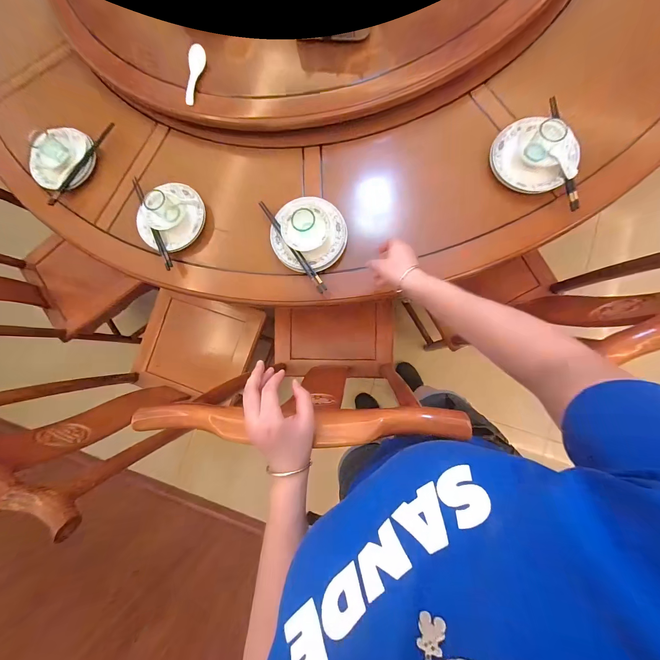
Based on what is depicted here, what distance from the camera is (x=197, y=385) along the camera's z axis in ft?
3.752

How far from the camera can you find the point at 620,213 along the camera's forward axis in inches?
48.52

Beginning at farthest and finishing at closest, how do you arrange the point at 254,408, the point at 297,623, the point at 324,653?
1. the point at 254,408
2. the point at 297,623
3. the point at 324,653

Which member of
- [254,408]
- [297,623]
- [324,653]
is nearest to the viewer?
[324,653]

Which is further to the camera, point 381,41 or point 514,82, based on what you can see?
point 514,82

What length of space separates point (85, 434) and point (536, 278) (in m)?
1.326

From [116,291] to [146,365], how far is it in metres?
0.411

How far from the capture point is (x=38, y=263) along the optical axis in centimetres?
103.8

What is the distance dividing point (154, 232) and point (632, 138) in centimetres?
107.6

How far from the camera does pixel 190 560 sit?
105.2 centimetres

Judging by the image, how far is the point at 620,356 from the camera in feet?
1.270

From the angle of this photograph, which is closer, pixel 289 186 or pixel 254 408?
pixel 254 408

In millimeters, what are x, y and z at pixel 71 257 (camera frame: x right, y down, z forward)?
(-1010, -284, 1099)

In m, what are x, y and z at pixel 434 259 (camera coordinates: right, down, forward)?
(0.345, -0.233, 0.929)

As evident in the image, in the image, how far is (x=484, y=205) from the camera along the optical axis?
789 mm

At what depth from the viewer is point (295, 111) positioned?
0.733 metres

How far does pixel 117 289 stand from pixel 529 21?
1510 mm

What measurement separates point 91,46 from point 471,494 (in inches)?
43.86

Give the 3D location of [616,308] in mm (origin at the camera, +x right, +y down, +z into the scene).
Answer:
(565, -42, 555)

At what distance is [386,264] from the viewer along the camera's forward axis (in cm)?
47.7

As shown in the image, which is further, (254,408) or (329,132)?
(329,132)

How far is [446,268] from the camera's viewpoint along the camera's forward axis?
2.977 ft

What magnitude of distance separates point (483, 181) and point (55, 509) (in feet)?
3.727
